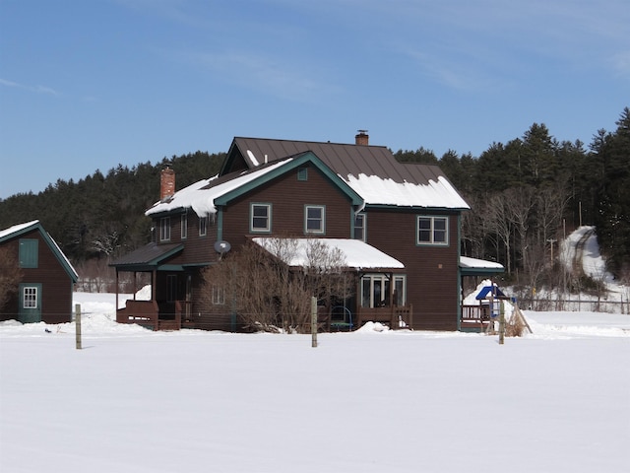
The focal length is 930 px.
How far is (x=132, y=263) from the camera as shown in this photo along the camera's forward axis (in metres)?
40.3

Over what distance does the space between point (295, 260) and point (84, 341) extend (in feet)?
28.7

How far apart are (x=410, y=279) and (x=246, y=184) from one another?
9431 mm

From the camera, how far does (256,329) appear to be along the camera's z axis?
34.6m

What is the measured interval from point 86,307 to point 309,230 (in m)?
22.7

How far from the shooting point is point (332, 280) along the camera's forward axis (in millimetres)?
33469

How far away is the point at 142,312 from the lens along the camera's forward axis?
3894cm

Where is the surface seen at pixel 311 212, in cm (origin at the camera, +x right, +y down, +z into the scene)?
(-14, -99, 3816)

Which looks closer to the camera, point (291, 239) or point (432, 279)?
point (291, 239)

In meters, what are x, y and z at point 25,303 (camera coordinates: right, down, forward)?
(-13.07, 3.00, 42.06)

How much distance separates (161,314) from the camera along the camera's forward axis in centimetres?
3941

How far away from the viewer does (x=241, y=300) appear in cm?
3303

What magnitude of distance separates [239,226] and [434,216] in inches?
394

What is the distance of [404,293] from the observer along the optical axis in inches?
1618

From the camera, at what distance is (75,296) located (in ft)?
257

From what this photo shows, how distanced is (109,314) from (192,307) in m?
8.76

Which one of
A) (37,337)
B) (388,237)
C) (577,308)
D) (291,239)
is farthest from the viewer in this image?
(577,308)

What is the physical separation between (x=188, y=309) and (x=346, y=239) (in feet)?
24.4

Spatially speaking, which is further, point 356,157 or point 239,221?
point 356,157

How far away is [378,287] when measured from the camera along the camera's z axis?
40.4 meters

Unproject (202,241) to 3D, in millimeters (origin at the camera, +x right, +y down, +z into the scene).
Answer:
(-4599, 221, 38062)

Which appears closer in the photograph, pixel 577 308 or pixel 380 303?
pixel 380 303

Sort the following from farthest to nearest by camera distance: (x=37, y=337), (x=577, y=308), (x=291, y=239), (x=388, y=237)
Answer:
(x=577, y=308), (x=388, y=237), (x=291, y=239), (x=37, y=337)
